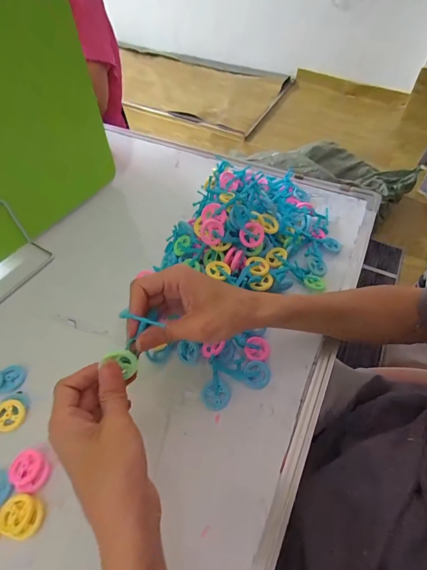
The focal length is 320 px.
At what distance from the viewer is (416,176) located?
115.4 centimetres

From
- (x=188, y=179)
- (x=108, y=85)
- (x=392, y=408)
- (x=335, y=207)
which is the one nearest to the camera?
(x=392, y=408)

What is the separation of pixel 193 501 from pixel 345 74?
2.846m

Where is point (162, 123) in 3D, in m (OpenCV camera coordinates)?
(-0.255, -0.825, 1.680)

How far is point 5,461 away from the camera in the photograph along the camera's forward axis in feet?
0.999

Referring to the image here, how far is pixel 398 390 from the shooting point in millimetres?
346

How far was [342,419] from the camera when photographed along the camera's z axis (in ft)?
1.164

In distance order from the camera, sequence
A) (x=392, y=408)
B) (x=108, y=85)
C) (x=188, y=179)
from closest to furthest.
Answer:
(x=392, y=408) < (x=188, y=179) < (x=108, y=85)

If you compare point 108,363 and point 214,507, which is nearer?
point 108,363

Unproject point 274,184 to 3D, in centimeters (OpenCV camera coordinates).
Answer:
(10.3, -16.9, 54.1)

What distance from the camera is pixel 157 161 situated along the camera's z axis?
63.3 centimetres

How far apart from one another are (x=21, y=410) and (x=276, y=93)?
191.8 centimetres

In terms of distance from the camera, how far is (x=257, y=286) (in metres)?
0.390

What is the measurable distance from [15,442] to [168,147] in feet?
1.804

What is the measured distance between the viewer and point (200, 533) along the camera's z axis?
10.46 inches

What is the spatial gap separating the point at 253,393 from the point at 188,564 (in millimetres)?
153

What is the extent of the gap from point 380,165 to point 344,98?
1.323ft

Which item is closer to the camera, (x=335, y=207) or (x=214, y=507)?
(x=214, y=507)

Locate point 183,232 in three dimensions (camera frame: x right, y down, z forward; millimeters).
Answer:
(-41, -71, 441)

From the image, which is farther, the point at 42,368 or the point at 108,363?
the point at 42,368

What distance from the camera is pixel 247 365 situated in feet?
1.151

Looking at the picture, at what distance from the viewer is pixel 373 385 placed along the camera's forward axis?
0.355 m

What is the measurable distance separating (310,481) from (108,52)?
88.7 centimetres
